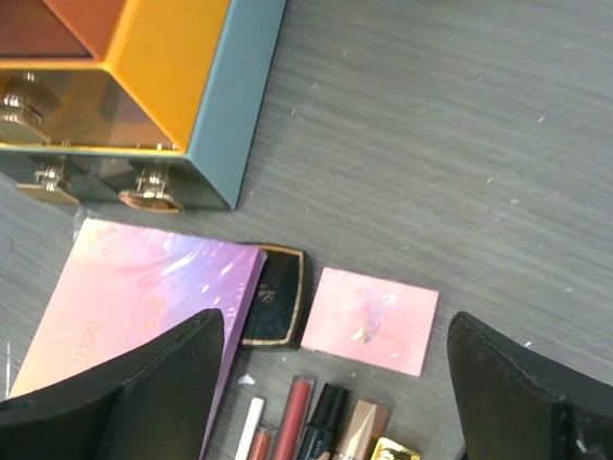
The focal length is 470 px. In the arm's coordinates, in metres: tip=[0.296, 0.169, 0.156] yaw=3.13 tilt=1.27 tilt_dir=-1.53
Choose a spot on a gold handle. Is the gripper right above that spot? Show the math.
Gold handle: pixel (50, 191)
Where the gripper would land: (375, 381)
Offset right in the image ≈ -0.204 m
Offset up in the image ≈ 0.121 m
Image right, in the arm's axes = (cos(yaw), sin(yaw)) = (cos(3.13), sin(3.13)) = (-1.000, 0.012)
Image up, in the arm's axes = (-sin(yaw), cos(yaw)) = (-0.012, -1.000)
Move = offset right · image right + offset up · image up = -0.204 · (-1.000, 0.012) + 0.121 · (-0.012, -1.000) = (0.203, -0.123) m
New position = tip + move = (0.296, 0.169) + (0.203, -0.123) = (0.499, 0.046) m
Distance to move = √(0.203² + (-0.123)²) = 0.237 m
Lined up (within 0.02 m)? 0.237 ≥ 0.02, so no
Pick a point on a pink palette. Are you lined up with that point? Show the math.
Pink palette: pixel (374, 312)
Where the gripper would land: (375, 381)
Offset right in the image ≈ 0.003 m
Offset up in the image ≈ 0.039 m
Image right, in the arm's axes = (cos(yaw), sin(yaw)) = (cos(3.13), sin(3.13)) = (-1.000, 0.012)
Image up, in the arm's axes = (-sin(yaw), cos(yaw)) = (-0.012, -1.000)
Move = offset right · image right + offset up · image up = 0.003 · (-1.000, 0.012) + 0.039 · (-0.012, -1.000) = (-0.003, -0.039) m
New position = tip + move = (0.296, 0.169) + (-0.003, -0.039) = (0.293, 0.130) m
Distance to move = √((-0.003)² + (-0.039)²) = 0.039 m
Lined up (within 0.02 m)? 0.039 ≥ 0.02, so no
